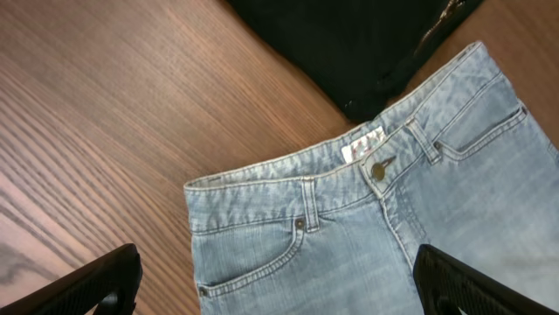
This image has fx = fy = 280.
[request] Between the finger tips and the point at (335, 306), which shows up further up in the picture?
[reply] The finger tips are further up in the picture.
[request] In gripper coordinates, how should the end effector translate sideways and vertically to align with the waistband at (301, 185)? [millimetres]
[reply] Move 22 millimetres right and 71 millimetres down.
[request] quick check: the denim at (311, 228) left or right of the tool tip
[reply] I'm going with right.
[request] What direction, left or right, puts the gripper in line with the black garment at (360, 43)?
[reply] The answer is right.
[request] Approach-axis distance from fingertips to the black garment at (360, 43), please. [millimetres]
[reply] 191 millimetres from the fingertips.
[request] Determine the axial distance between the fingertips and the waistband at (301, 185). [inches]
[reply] Roughly 6.4 inches.
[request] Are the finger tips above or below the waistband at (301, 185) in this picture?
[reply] The finger tips appear below the waistband at (301, 185) in the picture.
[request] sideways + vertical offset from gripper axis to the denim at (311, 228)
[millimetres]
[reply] Move the gripper 32 millimetres right and 112 millimetres down.
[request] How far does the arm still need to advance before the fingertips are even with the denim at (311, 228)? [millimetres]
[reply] Approximately 149 millimetres.
